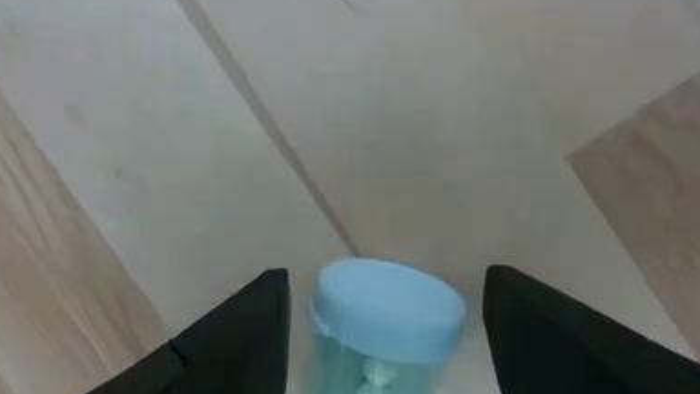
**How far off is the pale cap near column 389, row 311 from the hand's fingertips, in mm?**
8 mm

